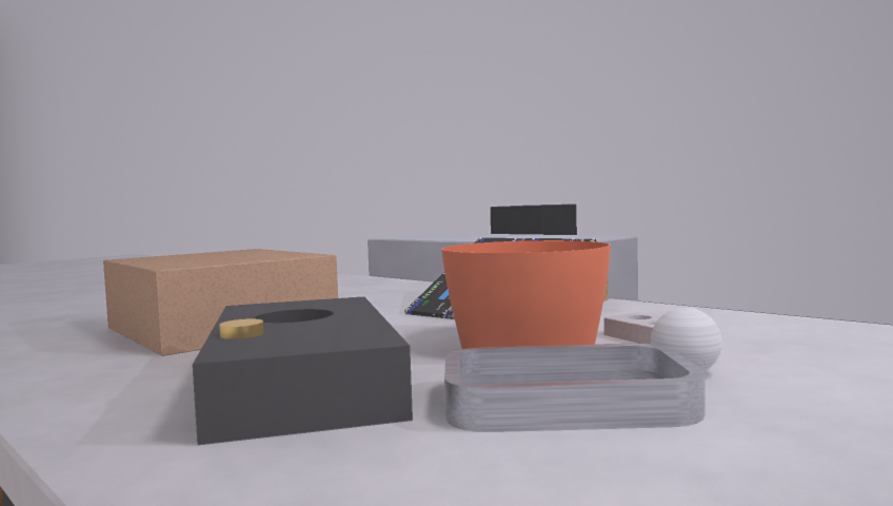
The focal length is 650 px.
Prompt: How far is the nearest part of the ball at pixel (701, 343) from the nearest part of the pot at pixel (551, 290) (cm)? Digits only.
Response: 4.8

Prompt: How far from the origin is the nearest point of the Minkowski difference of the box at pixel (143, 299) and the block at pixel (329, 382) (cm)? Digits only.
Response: 4.6

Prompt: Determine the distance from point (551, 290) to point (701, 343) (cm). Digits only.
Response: 10.0

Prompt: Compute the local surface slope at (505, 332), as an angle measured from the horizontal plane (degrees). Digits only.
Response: 78

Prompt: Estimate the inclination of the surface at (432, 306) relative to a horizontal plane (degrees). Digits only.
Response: 26

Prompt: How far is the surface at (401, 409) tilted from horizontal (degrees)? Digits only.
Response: 90

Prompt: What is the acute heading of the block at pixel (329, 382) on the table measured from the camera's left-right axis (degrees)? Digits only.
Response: 76

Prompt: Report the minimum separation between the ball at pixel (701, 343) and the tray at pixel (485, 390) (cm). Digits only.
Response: 0.5

